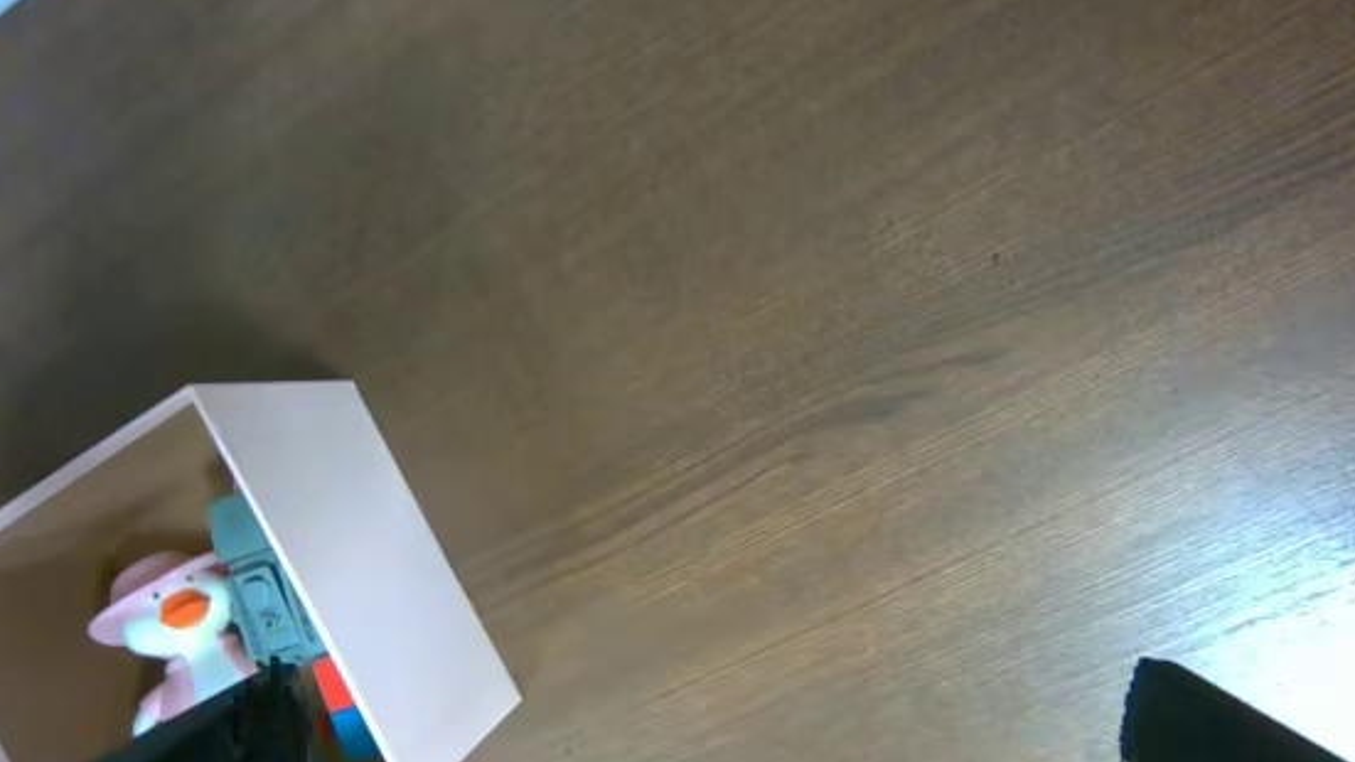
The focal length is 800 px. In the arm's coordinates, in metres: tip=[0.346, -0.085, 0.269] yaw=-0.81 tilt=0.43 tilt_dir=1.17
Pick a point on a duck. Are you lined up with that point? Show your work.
Duck: at (161, 618)
Spot straight below the gripper: (808, 470)
Error right in the image ≈ -0.306 m
Error up in the image ≈ -0.076 m
Image right, in the arm's axes = (cos(yaw), sin(yaw)) = (cos(-0.81), sin(-0.81)) = (0.689, -0.724)
Image up, in the arm's axes = (-sin(yaw), cos(yaw)) = (0.724, 0.689)
Move = error right * image right + error up * image up = -0.306 * (0.689, -0.724) + (-0.076) * (0.724, 0.689) = (-0.266, 0.169) m
Target = tip + move = (0.346, -0.085) + (-0.266, 0.169) = (0.080, 0.084) m
Length of the move = sqrt((-0.266)^2 + 0.169^2) = 0.315 m
Lined up (within 0.02 m)? 0.315 >= 0.02, so no
